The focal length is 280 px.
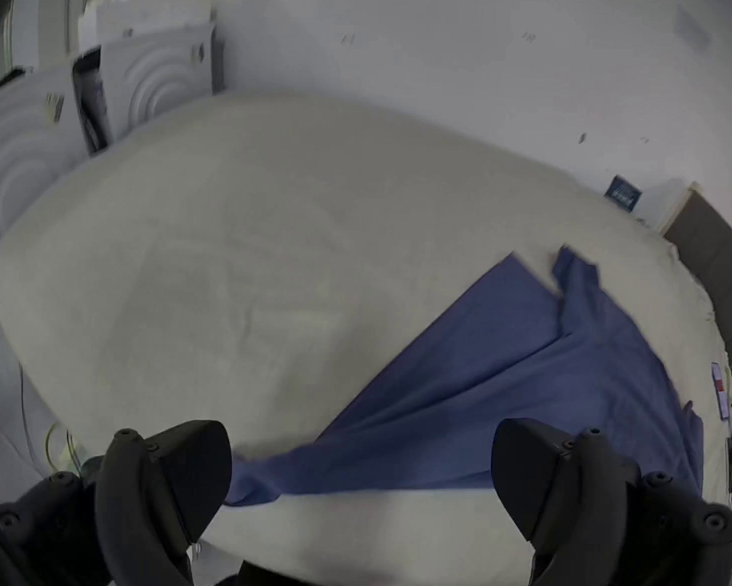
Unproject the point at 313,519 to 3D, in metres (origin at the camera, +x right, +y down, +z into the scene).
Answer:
(-0.040, 0.175, 0.171)

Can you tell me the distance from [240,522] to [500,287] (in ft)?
1.284

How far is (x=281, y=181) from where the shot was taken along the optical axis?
1.433 feet

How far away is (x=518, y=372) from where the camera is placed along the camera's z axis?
0.274 m

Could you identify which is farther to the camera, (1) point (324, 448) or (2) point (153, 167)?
(2) point (153, 167)

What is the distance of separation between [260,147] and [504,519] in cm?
69.5

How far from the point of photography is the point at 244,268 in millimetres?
312

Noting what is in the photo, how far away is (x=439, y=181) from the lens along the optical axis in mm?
526

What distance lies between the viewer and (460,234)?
419mm

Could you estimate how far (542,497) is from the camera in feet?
0.181

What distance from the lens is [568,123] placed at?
0.767 m

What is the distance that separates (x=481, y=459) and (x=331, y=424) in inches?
5.32

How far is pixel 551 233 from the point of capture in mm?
491

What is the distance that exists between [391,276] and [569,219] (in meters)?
0.545

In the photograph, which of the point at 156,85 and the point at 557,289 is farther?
the point at 156,85

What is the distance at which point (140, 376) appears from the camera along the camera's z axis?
0.685ft

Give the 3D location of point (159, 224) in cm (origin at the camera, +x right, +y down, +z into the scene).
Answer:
(-30.2, -10.0, 33.6)

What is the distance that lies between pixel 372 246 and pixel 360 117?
2.016ft

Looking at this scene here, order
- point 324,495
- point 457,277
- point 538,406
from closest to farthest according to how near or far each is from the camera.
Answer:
point 324,495 → point 538,406 → point 457,277

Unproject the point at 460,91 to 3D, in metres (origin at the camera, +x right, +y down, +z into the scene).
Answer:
(0.354, -0.747, 0.837)

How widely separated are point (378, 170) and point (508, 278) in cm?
31.1

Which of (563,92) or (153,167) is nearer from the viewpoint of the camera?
(153,167)

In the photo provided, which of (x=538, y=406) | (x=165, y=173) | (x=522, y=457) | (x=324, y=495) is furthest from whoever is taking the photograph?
(x=165, y=173)
